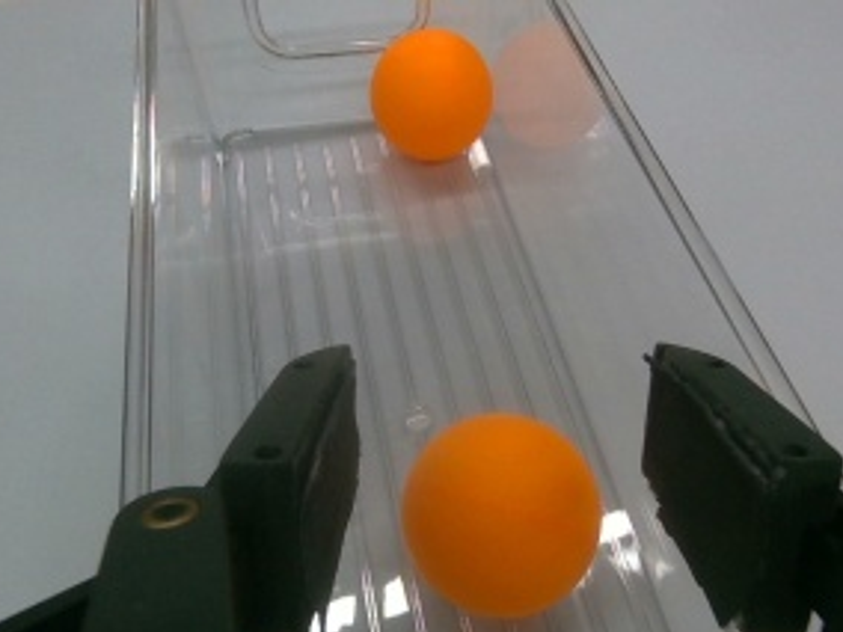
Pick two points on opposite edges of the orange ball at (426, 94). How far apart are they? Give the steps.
Actual span: about 3.8 cm
Endpoints: (372, 94), (491, 94)
Apparent span = 491 - 372 = 119 px
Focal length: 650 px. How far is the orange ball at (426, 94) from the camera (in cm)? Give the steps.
Distance from the camera = focal length * actual span / apparent span = 650 * 3.8 / 119 = 20.8 cm
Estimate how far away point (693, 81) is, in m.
0.262
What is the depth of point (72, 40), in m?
0.260
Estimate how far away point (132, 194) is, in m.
0.206
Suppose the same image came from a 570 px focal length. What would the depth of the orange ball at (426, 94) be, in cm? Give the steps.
Distance from the camera = focal length * actual span / apparent span = 570 * 3.8 / 119 = 18.2 cm
